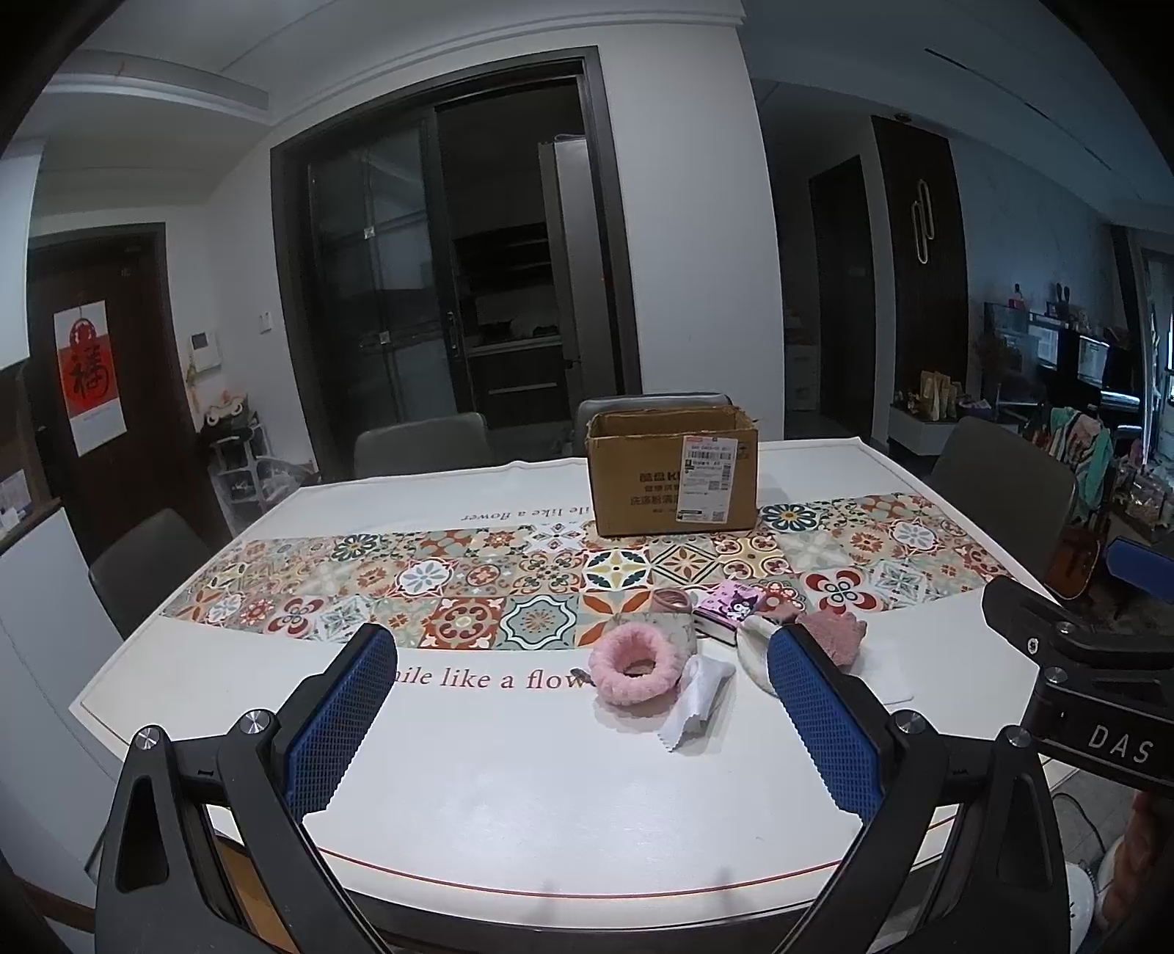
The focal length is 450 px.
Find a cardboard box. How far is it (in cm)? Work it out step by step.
Pixel: (658, 465)
Edges: (590, 475), (756, 466)
Apparent size = √((756 − 590)² + (475 − 466)²) = 166 px
Actual size ≈ 22.6 cm
Distance = focal length × actual size ÷ apparent size = 450 × 22.6 ÷ 166 = 61.3 cm
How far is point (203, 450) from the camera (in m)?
1.634
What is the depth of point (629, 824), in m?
0.266
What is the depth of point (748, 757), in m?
0.302
